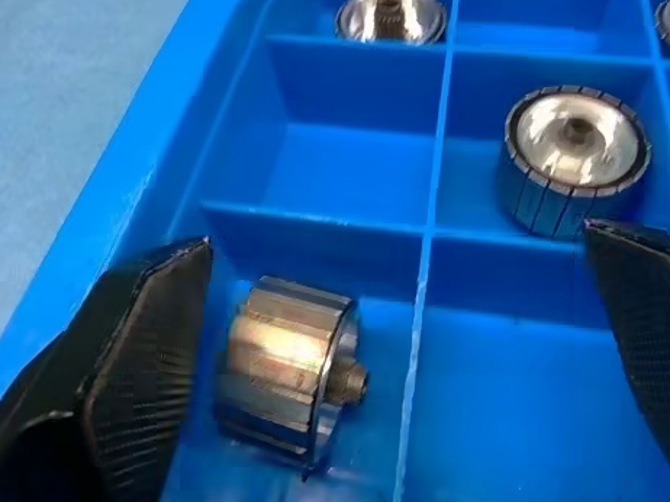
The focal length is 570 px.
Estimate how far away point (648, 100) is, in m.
0.148
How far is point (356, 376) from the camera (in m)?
0.121
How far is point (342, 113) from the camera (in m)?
0.180
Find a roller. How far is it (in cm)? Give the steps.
Location: (287, 366)
Endpoints: (256, 443), (330, 292)
Span in pixels = sqrt((330 - 256)^2 + (443 - 292)^2) = 168 px
True span: about 3.3 cm
Distance = focal length * true span / span in pixels = 570 * 3.3 / 168 = 11.2 cm
